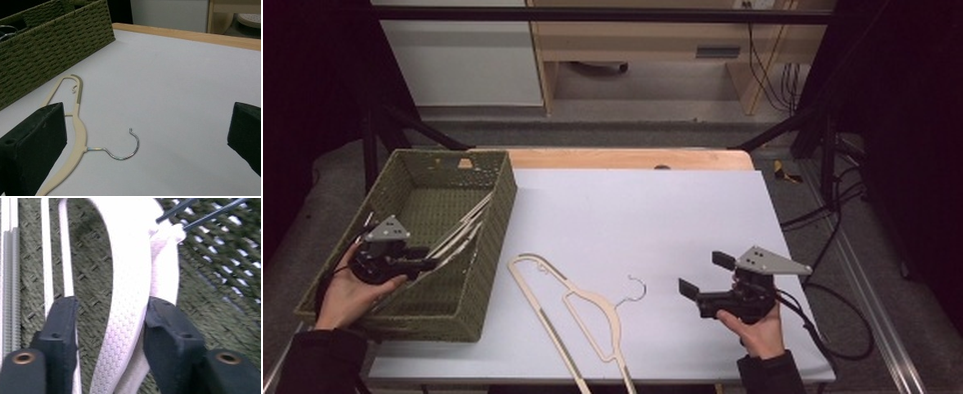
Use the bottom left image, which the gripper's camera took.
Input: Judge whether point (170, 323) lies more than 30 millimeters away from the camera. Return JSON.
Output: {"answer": true}
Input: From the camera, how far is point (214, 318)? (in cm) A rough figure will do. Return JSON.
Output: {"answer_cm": 19}
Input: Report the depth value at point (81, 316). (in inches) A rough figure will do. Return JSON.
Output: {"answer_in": 7}
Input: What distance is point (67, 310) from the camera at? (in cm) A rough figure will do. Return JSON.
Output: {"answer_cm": 9}
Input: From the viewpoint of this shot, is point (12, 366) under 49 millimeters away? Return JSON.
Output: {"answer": false}
